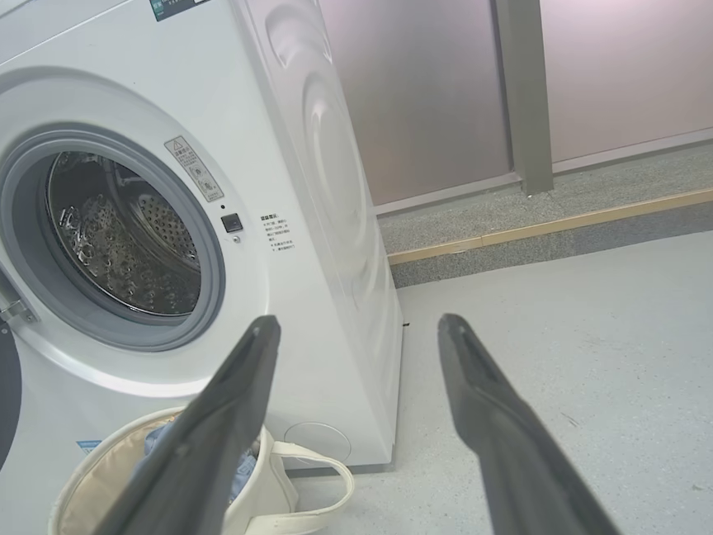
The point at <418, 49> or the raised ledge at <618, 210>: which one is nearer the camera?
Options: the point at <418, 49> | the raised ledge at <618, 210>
the raised ledge at <618, 210>
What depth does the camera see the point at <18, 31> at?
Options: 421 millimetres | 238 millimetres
421 millimetres
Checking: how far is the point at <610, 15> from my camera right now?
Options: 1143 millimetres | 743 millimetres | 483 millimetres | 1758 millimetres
1143 millimetres
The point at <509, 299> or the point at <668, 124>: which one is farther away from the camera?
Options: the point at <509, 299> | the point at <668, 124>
the point at <668, 124>
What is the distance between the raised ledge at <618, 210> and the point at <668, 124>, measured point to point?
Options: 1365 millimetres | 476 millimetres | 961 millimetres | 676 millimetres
476 millimetres
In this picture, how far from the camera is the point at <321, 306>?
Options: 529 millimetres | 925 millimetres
529 millimetres
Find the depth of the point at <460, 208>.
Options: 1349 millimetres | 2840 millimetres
1349 millimetres
